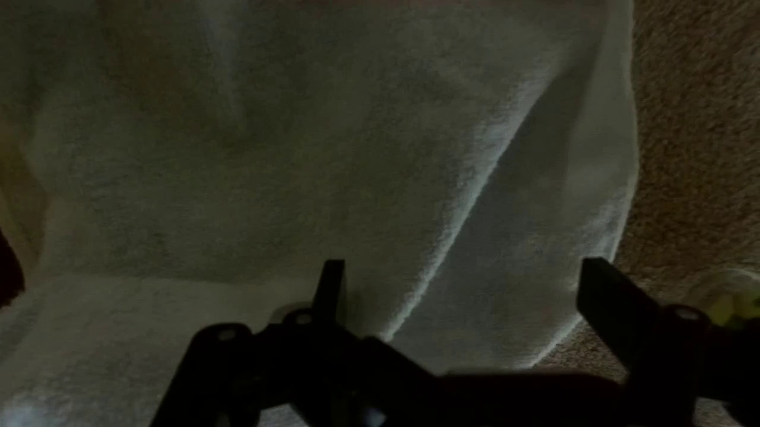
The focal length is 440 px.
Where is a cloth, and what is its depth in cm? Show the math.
Pixel: (270, 137)
Endpoints: (46, 212), (626, 212)
Size in the image = 626 - 46 = 580 px
Real size ≈ 22.1 cm
Depth = focal length · real size / size in the image = 440 · 22.1 / 580 = 16.8 cm
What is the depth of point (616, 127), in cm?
16.7
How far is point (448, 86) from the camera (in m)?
0.156
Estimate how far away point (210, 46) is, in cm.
15.3
